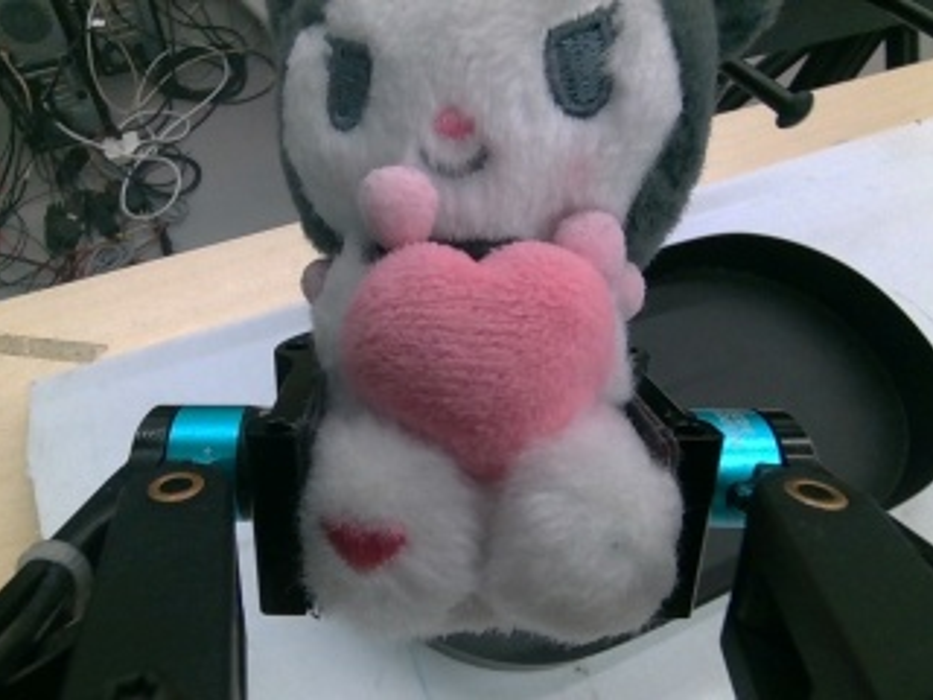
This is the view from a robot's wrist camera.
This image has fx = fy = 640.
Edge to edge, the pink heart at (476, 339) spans 0.8 inches.
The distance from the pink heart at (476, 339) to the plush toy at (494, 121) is 0.9 inches.
